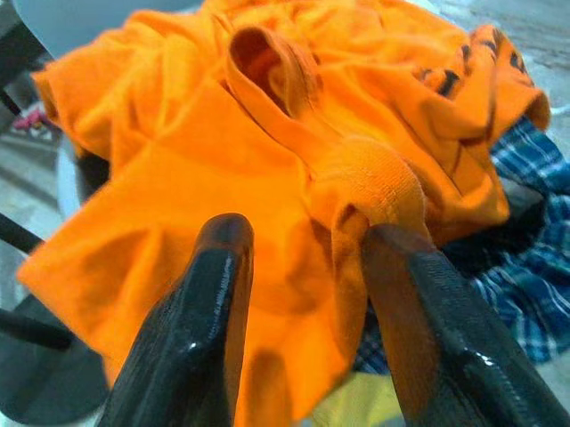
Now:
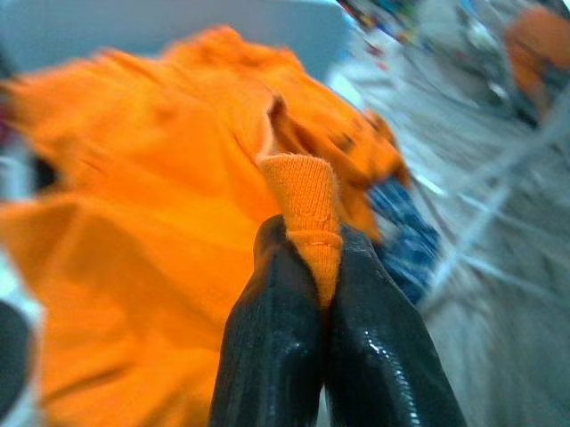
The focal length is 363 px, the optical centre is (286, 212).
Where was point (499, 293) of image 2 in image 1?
out of view
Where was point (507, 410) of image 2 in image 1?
out of view
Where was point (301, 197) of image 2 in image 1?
moved
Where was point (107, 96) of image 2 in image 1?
[135, 69]
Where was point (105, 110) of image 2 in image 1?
[134, 88]
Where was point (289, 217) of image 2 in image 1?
moved
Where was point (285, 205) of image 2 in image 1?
moved
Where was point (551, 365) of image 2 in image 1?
out of view
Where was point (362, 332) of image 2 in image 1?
on the gripper
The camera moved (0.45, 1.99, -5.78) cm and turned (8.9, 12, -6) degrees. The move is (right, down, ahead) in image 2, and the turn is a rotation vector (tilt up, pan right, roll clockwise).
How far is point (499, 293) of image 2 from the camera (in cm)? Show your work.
In image 1: out of view, so can't triangulate
Depth by eye ≈ 100.1 cm
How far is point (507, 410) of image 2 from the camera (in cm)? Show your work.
In image 1: out of view, so can't triangulate
Depth by eye ≈ 82.9 cm
